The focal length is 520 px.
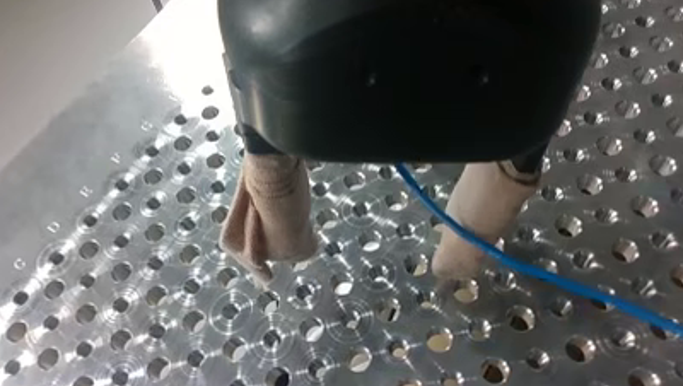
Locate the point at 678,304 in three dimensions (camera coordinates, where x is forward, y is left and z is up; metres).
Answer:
(0.168, -0.111, -0.037)

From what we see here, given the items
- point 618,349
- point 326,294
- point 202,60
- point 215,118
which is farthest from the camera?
point 202,60

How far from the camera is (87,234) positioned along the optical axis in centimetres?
22.2

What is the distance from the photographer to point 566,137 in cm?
20.7

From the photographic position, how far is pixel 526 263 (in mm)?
182

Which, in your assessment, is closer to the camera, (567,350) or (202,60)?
(567,350)

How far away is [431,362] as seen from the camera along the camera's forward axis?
0.564ft

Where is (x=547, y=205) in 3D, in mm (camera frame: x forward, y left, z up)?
(194, -77, -5)

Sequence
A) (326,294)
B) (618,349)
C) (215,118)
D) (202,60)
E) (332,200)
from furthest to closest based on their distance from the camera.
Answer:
(202,60)
(215,118)
(332,200)
(326,294)
(618,349)

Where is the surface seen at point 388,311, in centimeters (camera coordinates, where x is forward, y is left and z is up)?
(18.3, -1.7, -4.2)

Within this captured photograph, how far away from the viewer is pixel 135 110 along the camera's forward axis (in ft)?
0.834

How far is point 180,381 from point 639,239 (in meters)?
0.170

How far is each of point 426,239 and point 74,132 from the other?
17.7cm

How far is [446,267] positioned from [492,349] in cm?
3.3

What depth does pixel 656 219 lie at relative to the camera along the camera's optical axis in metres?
0.184

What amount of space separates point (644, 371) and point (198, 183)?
180 millimetres

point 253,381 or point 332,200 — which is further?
point 332,200

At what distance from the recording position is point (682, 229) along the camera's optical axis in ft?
0.592

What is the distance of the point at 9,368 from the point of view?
196 mm

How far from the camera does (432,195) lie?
0.205 metres

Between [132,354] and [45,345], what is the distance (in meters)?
0.037

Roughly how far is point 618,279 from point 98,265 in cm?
19.8

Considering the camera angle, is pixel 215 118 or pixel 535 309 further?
pixel 215 118
